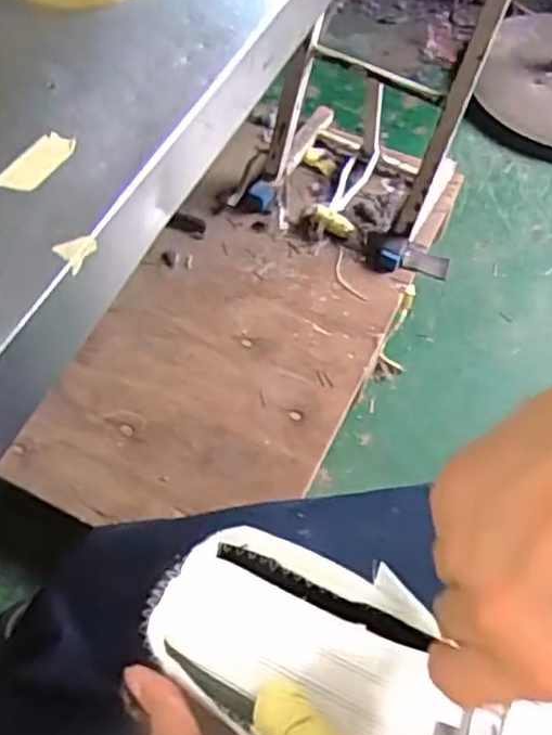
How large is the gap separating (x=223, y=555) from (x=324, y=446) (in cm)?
60.9

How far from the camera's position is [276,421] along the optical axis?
984 mm

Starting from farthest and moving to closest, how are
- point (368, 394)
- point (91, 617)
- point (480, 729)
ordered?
point (368, 394) → point (91, 617) → point (480, 729)

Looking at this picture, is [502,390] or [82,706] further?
[502,390]

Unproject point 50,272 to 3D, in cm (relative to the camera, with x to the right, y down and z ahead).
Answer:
(-10.5, -4.4, 34.1)

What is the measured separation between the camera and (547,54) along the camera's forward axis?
1544mm

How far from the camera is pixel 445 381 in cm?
115.7

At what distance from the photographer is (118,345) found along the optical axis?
1036 mm

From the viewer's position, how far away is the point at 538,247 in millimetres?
1316

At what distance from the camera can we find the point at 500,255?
4.285 ft

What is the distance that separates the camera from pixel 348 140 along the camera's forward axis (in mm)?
1243

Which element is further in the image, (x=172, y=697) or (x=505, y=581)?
(x=172, y=697)

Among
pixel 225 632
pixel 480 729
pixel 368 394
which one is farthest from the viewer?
pixel 368 394

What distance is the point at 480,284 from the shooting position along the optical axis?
1.263 m

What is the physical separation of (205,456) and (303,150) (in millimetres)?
577

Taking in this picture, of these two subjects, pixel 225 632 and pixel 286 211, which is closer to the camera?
pixel 225 632

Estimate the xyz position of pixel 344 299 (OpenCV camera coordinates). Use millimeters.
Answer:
(101, -100, 1088)

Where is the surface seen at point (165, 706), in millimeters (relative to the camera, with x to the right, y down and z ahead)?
(-46, 139, 311)

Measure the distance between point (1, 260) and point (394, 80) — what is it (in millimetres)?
806

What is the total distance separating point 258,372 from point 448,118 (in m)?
0.436

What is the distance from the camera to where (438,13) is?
169.4cm

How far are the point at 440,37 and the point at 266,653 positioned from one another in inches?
63.09

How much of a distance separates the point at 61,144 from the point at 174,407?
64.0 cm
